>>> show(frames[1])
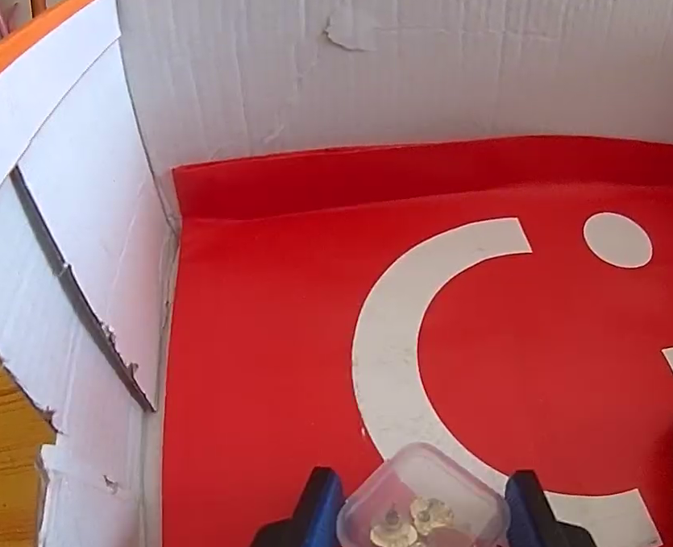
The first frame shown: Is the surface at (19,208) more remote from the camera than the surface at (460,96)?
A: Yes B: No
B: No
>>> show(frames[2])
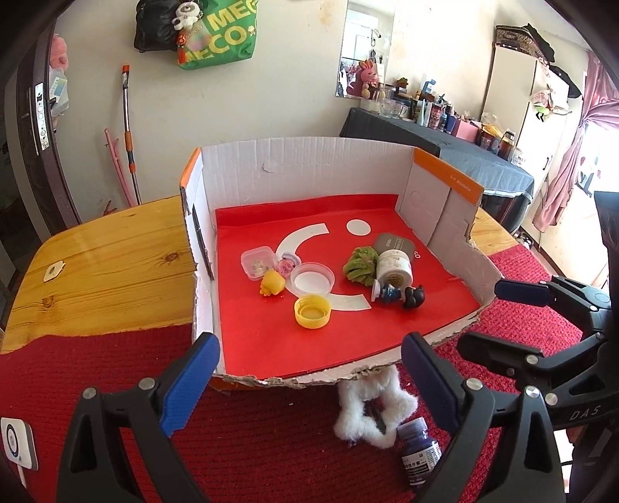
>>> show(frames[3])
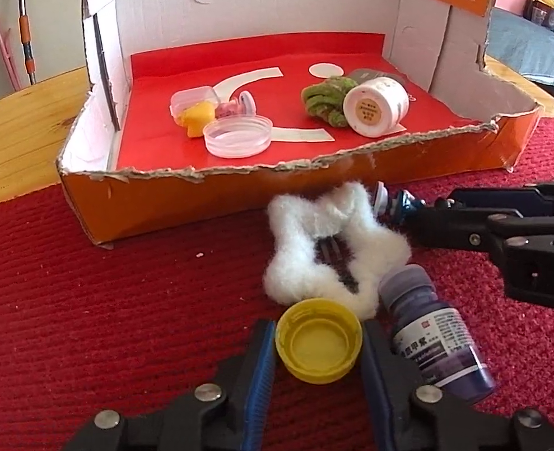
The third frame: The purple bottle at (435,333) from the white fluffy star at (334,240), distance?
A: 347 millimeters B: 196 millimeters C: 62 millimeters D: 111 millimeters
C: 62 millimeters
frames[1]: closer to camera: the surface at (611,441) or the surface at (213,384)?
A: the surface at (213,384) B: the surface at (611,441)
B: the surface at (611,441)
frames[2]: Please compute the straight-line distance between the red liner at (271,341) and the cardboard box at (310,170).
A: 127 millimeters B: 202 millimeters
B: 202 millimeters
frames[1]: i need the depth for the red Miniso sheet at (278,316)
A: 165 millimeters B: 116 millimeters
A: 165 millimeters
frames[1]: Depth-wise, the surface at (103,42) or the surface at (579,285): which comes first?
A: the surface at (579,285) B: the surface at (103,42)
B: the surface at (103,42)
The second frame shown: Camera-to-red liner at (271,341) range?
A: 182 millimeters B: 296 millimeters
A: 182 millimeters
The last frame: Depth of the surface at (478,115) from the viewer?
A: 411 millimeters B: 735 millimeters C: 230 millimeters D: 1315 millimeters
C: 230 millimeters
